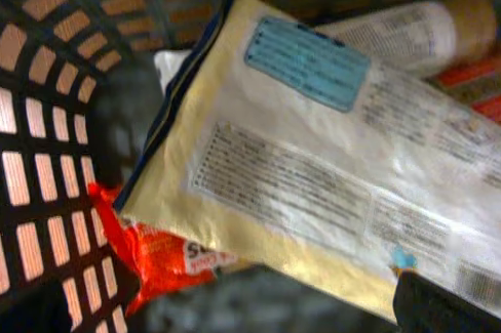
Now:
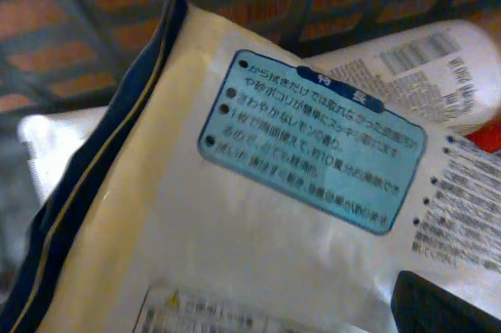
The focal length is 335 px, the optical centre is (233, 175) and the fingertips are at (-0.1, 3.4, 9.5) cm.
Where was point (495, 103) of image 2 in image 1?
[448, 53]
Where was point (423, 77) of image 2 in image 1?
[406, 34]
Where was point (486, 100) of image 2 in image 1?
[442, 51]
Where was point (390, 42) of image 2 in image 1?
[389, 12]
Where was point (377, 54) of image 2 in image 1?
[380, 20]
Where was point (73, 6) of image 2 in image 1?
out of view
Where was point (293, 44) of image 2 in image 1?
[325, 14]
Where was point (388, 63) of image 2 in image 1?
[386, 25]
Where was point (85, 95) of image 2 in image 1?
[192, 40]
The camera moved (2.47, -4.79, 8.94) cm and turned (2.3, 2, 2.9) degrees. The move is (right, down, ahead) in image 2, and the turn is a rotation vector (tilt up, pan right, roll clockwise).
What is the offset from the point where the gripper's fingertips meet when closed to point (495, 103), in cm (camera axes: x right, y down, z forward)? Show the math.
Match in image 1: (448, 53)
Lens distortion: small
Corrected for the turn = (448, 53) rotated by (-2.3, -2, -2.9) degrees = (423, 60)
Parallax in x = 423 - 495 = -72 px
Pixels from centre = 423 - 233 = 190 px
Depth = (focal length * move right - pixels from centre * move ahead) / parallax = (335 * 2.47 - 190 * 8.94) / (-72) = (827.45 - 1698.6) / (-72) = -871.15 / (-72) = 12.1 cm
Right of the camera = (x - centre x) * depth / focal length = (495 - 233) * 12.1 / 335 = 9.5 cm
Down from the camera = (y - centre y) * depth / focal length = (103 - 175) * 12.1 / 335 = -2.6 cm
Offset = (right, down, depth) - fingertips = (9.5, -2.6, 12.1) - (-0.1, 3.4, 9.5) = (9.6, -6.0, 2.6) cm
Between the fingers? no
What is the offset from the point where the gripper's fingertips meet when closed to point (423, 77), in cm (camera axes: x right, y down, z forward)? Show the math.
Match in image 1: (406, 34)
Lens distortion: small
Corrected for the turn = (406, 34) rotated by (-2.3, -2, -2.9) degrees = (382, 44)
Parallax in x = 382 - 423 = -41 px
Pixels from centre = 382 - 233 = 149 px
Depth = (focal length * move right - pixels from centre * move ahead) / parallax = (335 * 2.47 - 149 * 8.94) / (-41) = (827.45 - 1332.06) / (-41) = -504.61 / (-41) = 12.3 cm
Right of the camera = (x - centre x) * depth / focal length = (423 - 233) * 12.3 / 335 = 7.0 cm
Down from the camera = (y - centre y) * depth / focal length = (77 - 175) * 12.3 / 335 = -3.6 cm
Offset = (right, down, depth) - fingertips = (7.0, -3.6, 12.3) - (-0.1, 3.4, 9.5) = (7.1, -7.0, 2.8) cm
Between the fingers? no
